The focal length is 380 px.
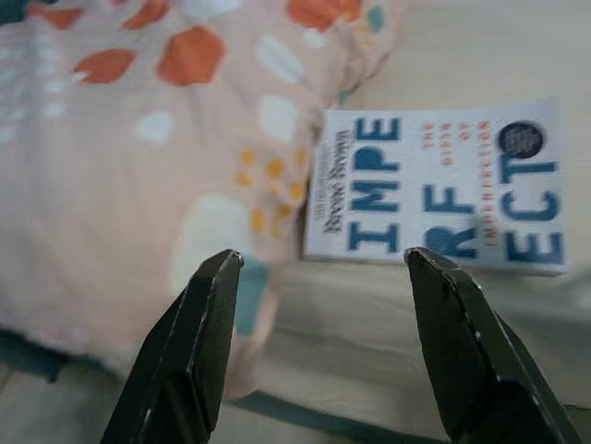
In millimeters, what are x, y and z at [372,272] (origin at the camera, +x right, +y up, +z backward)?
(58, -40, -296)

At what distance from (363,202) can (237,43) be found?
16.5cm

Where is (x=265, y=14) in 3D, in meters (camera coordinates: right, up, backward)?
(-0.030, 0.185, -0.337)

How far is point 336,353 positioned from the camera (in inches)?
12.97

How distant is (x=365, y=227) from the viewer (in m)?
0.312

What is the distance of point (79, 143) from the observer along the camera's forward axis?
23.3 cm

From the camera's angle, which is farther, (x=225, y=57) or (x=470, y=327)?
(x=225, y=57)

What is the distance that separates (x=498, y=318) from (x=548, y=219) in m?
0.267

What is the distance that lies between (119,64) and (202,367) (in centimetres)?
27.3

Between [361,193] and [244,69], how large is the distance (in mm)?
138

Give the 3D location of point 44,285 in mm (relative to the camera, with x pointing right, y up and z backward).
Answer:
(-151, -38, -222)

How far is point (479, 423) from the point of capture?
7.2cm

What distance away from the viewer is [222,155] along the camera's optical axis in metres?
0.251

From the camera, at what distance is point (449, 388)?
0.081 metres

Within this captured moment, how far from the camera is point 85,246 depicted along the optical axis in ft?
0.713

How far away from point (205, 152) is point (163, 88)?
0.198ft

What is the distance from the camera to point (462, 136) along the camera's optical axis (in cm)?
32.9

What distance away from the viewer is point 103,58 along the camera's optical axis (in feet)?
0.927

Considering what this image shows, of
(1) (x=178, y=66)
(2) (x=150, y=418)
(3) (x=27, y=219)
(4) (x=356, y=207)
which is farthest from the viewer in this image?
(4) (x=356, y=207)

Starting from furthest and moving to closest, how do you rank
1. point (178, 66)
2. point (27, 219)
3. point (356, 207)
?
point (356, 207), point (178, 66), point (27, 219)

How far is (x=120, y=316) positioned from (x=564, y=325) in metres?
0.297

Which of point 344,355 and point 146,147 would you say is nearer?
point 146,147

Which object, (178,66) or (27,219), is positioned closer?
(27,219)
